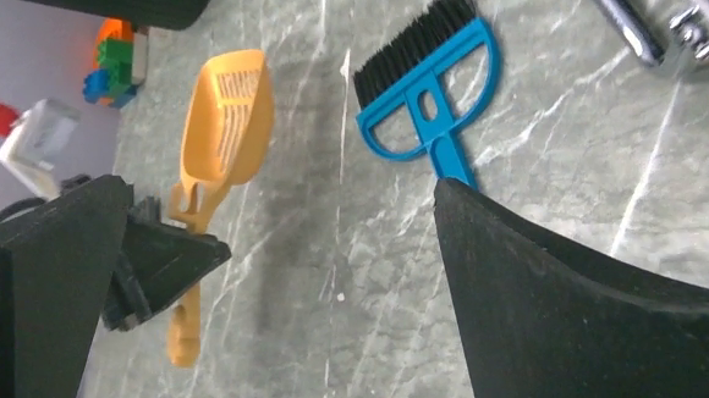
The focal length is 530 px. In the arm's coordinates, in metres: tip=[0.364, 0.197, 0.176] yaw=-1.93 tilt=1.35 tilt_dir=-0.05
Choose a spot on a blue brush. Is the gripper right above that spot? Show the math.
Blue brush: at (397, 76)
Where the gripper would land: (575, 231)
Error right in the picture ≈ -0.092 m
Error up in the picture ≈ 0.106 m
Picture right, in the arm's axes = (cos(yaw), sin(yaw)) = (cos(-1.93), sin(-1.93)) = (-0.352, -0.936)
Picture up, in the arm's axes = (-sin(yaw), cos(yaw)) = (0.936, -0.352)
Move = error right · picture right + error up · picture up = -0.092 · (-0.352, -0.936) + 0.106 · (0.936, -0.352) = (0.132, 0.049) m
Goal = tip + move = (0.364, 0.197) + (0.132, 0.049) = (0.496, 0.246) m
Distance to move = √(0.132² + 0.049²) = 0.141 m
Lined up (within 0.02 m)? 0.141 ≥ 0.02, so no
